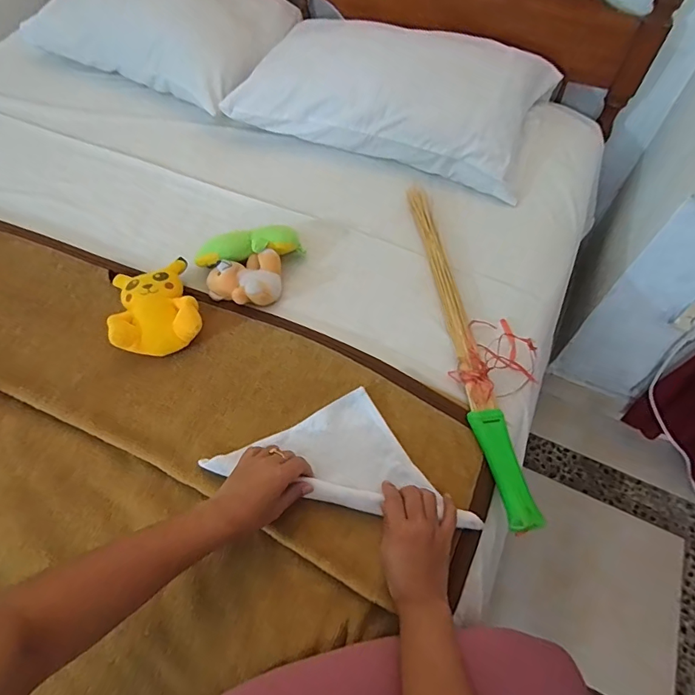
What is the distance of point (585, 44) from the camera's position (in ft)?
3.717

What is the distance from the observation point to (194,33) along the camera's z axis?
1.101 m

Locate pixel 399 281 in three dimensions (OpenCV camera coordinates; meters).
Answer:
(0.085, -0.111, 0.786)

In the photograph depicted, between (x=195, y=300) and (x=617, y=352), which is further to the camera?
(x=617, y=352)

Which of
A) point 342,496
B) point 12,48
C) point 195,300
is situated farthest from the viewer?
point 12,48

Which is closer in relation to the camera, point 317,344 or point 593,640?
point 317,344

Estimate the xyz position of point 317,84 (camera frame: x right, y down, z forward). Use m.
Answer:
(-0.063, -0.538, 0.954)

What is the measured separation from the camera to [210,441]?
0.613 m

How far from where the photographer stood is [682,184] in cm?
88.7

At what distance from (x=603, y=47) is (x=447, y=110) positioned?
483mm

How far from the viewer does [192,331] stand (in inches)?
27.15

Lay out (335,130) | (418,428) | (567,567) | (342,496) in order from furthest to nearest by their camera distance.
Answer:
(567,567) → (335,130) → (418,428) → (342,496)

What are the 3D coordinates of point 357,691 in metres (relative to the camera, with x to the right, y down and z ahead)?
(0.010, 0.355, 0.467)

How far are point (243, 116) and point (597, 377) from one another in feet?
3.494

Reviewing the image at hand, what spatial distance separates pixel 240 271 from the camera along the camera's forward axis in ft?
2.457

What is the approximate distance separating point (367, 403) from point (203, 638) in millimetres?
342

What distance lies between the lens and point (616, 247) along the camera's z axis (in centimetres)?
114.1

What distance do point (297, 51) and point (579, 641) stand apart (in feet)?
4.616

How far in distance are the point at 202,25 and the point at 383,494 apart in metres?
1.158

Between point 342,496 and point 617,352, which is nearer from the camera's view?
point 342,496

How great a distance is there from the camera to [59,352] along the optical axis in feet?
2.290

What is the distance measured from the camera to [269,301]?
2.430ft

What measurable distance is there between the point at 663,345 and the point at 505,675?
2.897 feet
